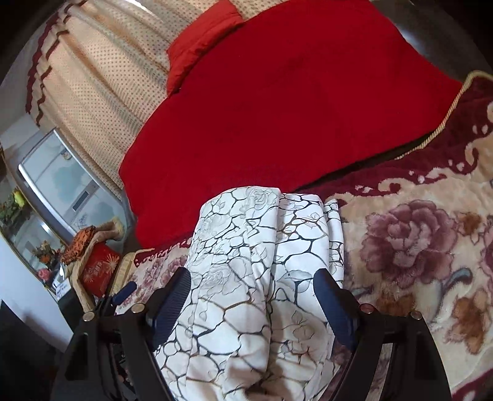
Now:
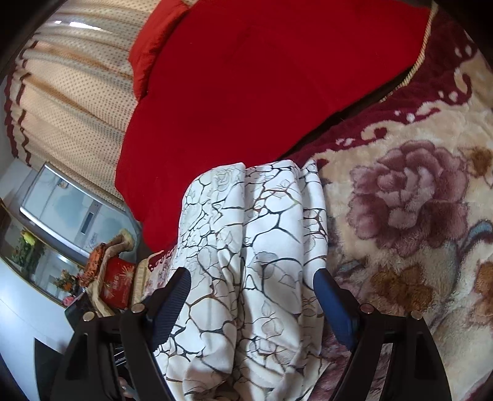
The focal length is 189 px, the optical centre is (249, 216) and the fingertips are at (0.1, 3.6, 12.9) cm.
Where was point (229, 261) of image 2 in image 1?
[262, 274]
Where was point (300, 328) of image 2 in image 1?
[327, 333]
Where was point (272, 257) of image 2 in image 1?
[307, 275]
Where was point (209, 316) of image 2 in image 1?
[247, 320]
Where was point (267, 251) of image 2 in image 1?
[302, 270]
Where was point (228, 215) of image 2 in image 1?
[264, 233]
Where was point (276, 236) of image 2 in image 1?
[309, 259]
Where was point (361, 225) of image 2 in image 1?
[371, 260]
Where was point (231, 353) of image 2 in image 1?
[268, 353]
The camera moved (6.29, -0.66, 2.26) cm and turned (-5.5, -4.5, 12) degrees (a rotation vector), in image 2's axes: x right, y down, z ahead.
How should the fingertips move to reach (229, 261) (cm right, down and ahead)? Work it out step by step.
In image 1: (262, 274)
Lens distortion: small
With the camera's turn undone = (262, 274) rotated by (5.5, 4.5, -12) degrees = (286, 250)
Shift in x = 286 − 229 = 57 px
Pixels from centre = 286 − 249 = 37 px
Depth = (focal length × move right − pixels from centre × move ahead) ÷ shift = (189 × 6.29 − 37 × 2.26) ÷ 57 = (1188.81 − 83.62) ÷ 57 = 1105.19 ÷ 57 = 19.4 cm
Right of the camera = (x − centre x) × depth ÷ focal length = (229 − 249) × 19.4 ÷ 189 = -2.1 cm
Down from the camera = (y − centre y) × depth ÷ focal length = (261 − 216) × 19.4 ÷ 189 = 4.6 cm
Offset = (right, down, depth) − fingertips = (-2.1, 4.6, 19.4) − (0.1, 3.6, 12.9) = (-2.2, 1.0, 6.5) cm
Would closing now pinch that exact spot? no
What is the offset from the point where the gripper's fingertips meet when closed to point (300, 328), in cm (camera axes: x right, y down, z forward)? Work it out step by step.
In image 1: (327, 333)
Lens distortion: too large to triangulate
Depth ≈ 11.8 cm
Right of the camera ≈ 3.7 cm
Down from the camera ≈ 8.2 cm
Offset = (right, down, depth) − fingertips = (3.7, 8.2, 11.8) − (0.1, 3.6, 12.9) = (3.6, 4.6, -1.1) cm
Would closing now pinch that exact spot? no
